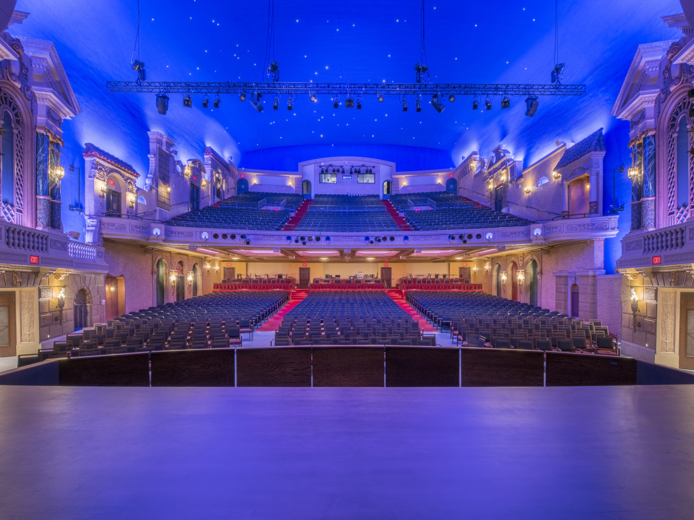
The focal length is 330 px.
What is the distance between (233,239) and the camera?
58.5ft

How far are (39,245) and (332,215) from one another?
1849 centimetres

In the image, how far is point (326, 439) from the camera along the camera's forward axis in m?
2.19

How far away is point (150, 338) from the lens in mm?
8585

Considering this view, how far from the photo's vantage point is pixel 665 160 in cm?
913

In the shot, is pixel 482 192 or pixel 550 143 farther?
pixel 482 192

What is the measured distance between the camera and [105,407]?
274 cm

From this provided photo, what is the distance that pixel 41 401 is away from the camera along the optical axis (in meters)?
2.83

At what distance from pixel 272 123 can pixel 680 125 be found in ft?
81.6

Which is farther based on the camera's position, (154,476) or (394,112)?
(394,112)

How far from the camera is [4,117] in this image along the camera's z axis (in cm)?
915

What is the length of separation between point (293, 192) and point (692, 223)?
31.6 metres

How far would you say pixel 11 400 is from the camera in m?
2.87

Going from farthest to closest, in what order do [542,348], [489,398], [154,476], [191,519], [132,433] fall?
1. [542,348]
2. [489,398]
3. [132,433]
4. [154,476]
5. [191,519]

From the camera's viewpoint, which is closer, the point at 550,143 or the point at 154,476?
the point at 154,476

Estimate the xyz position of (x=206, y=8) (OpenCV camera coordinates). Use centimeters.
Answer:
(-616, -1108, 1472)

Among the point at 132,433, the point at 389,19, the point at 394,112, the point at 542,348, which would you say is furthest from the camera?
the point at 394,112

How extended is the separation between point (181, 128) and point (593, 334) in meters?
24.4

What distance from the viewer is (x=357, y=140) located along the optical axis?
1264 inches

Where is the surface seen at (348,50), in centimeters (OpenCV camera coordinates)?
(7, -1127, 1800)

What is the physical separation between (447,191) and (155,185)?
82.6ft

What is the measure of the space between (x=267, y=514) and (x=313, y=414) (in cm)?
105

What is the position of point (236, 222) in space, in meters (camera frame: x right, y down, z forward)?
(-7.01, -2.37, 21.31)
